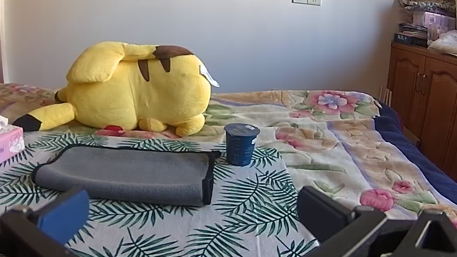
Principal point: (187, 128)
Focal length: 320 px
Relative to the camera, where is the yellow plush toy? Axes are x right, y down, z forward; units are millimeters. (-164, -70, 772)
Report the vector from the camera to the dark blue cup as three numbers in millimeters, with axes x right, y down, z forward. (85, 39, 566)
